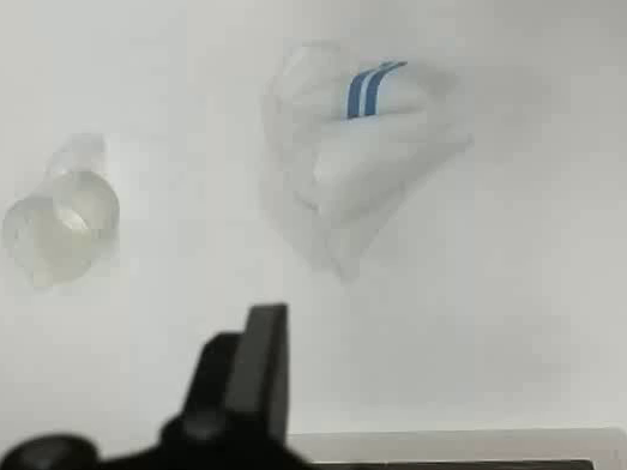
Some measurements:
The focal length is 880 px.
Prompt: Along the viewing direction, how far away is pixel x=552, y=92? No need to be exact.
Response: 78 cm

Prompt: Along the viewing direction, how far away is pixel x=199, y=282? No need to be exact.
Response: 92 cm

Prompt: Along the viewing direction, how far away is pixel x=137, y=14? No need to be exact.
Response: 82 cm

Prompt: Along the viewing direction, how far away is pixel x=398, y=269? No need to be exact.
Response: 87 cm

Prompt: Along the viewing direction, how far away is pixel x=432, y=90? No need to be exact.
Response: 79 cm

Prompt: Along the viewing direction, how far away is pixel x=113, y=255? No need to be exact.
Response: 93 cm

